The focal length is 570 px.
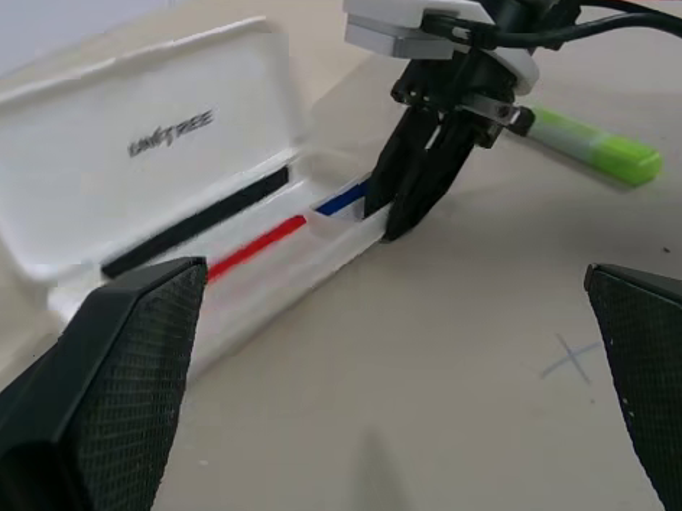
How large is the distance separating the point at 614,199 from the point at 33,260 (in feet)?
1.06

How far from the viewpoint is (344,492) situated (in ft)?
0.68

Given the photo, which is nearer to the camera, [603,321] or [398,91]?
[603,321]

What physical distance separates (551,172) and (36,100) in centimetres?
29.9

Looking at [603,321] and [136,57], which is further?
[136,57]

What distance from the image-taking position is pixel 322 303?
0.29 meters

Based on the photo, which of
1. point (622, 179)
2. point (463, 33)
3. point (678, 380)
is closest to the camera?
point (678, 380)

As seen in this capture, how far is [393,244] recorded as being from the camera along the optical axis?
0.32 meters

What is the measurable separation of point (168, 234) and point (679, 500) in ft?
0.95

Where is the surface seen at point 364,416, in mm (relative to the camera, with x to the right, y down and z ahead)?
(10, 66, 233)

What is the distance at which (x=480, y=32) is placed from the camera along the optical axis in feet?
0.84

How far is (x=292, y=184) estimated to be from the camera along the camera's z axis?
38.4 cm

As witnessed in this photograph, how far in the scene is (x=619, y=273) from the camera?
0.305ft

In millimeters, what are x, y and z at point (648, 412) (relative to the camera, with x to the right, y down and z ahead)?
(45, 23, 81)

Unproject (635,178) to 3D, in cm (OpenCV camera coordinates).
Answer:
(18.6, -4.9, 35.1)

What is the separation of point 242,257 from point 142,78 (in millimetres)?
107

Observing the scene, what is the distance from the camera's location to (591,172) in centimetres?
36.9

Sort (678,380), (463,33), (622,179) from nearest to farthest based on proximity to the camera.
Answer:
1. (678,380)
2. (463,33)
3. (622,179)

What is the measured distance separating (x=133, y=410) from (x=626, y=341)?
0.241ft

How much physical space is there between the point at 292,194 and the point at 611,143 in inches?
8.34

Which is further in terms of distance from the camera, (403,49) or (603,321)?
(403,49)

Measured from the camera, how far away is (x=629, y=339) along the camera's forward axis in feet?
0.29

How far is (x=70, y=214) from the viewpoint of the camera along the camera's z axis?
0.931ft
